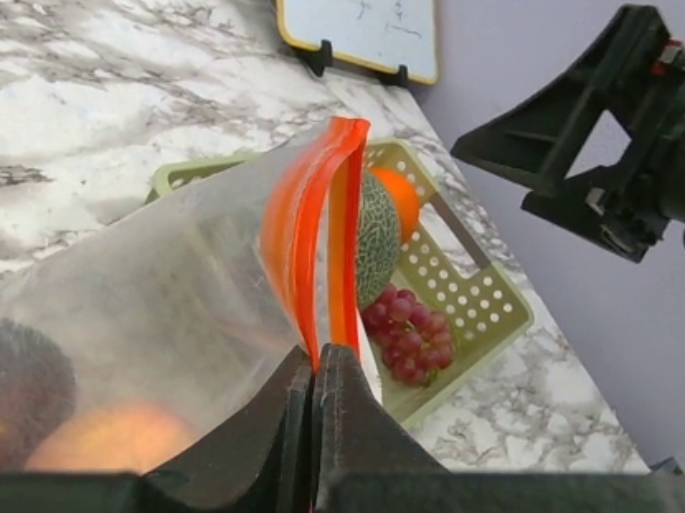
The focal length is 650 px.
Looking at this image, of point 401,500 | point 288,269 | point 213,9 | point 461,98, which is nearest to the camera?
point 401,500

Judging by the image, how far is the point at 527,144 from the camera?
0.353 m

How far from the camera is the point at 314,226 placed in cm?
13.6

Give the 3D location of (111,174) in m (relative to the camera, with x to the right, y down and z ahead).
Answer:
(-0.167, -0.059, 0.471)

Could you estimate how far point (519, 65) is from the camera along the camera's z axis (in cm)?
84.4

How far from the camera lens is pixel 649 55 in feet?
1.064

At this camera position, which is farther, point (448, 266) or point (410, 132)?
point (410, 132)

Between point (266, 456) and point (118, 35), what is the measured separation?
572 mm

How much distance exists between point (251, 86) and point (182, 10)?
106mm

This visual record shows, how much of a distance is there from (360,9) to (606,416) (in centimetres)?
56.1

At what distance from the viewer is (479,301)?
1.903 ft

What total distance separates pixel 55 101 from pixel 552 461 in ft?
1.717

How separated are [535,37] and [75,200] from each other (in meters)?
0.626

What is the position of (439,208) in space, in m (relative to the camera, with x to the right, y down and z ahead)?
(0.088, -0.043, 0.586)

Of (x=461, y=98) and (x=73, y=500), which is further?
(x=461, y=98)

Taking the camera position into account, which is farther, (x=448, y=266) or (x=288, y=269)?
(x=448, y=266)

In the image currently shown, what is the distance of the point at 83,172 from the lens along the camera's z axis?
456 millimetres

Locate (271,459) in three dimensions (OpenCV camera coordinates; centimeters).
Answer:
(-0.9, 2.6, 8.1)

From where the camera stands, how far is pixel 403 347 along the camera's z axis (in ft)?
1.679

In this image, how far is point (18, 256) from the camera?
1.264ft

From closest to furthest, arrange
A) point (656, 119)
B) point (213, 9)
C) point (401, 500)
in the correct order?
point (401, 500), point (656, 119), point (213, 9)

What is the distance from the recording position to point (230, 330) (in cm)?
16.2

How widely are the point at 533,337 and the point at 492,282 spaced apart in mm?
177
